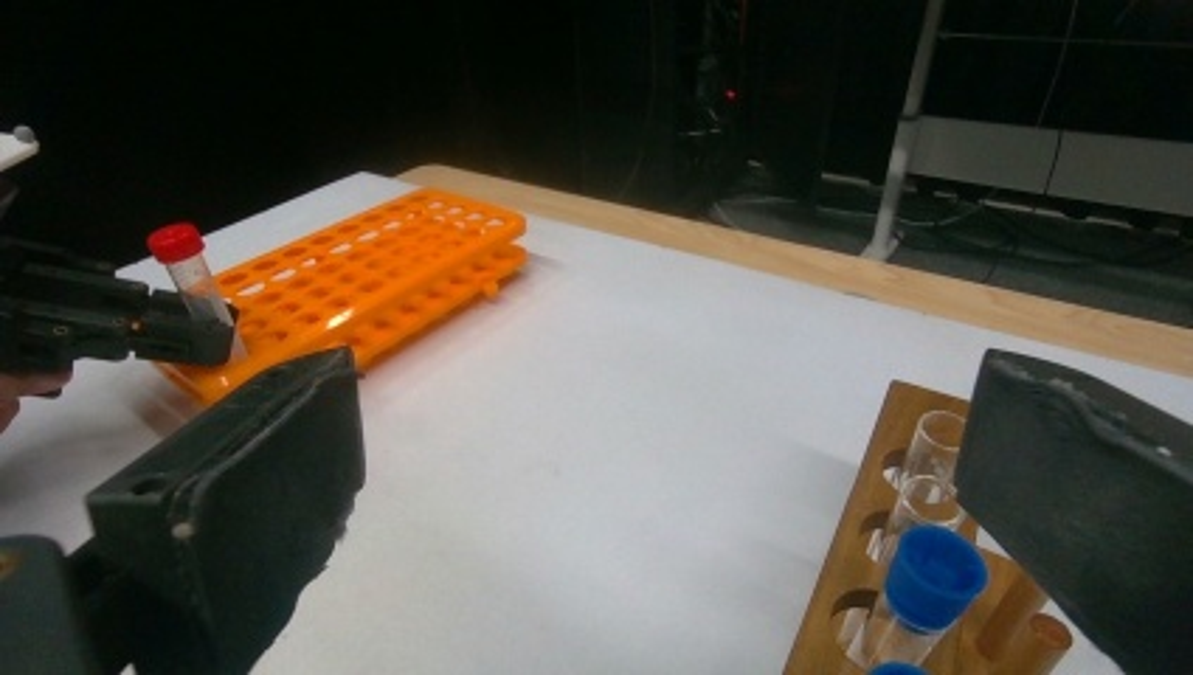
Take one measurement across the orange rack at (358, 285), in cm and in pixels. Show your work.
True size ≈ 24.0 cm
Edges: (168, 373), (522, 222)
Size in the image = √((522 − 168)² + (373 − 222)²) = 385 px
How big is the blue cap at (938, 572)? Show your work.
True size ≈ 2.0 cm
Edges: (917, 625), (954, 533)
Size in the image = √((954 − 917)² + (625 − 533)²) = 99 px
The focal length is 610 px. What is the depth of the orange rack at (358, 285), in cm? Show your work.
Depth = focal length × true size ÷ size in the image = 610 × 24.0 ÷ 385 = 38.0 cm
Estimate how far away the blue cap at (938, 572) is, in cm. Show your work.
Depth = focal length × true size ÷ size in the image = 610 × 2.0 ÷ 99 = 12.3 cm
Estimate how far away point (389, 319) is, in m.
0.401
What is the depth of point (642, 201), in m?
1.750
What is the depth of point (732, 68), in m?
2.022
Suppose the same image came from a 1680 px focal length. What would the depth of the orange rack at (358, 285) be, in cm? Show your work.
Depth = focal length × true size ÷ size in the image = 1680 × 24.0 ÷ 385 = 104.7 cm
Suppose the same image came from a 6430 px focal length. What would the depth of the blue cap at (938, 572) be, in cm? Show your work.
Depth = focal length × true size ÷ size in the image = 6430 × 2.0 ÷ 99 = 129.9 cm
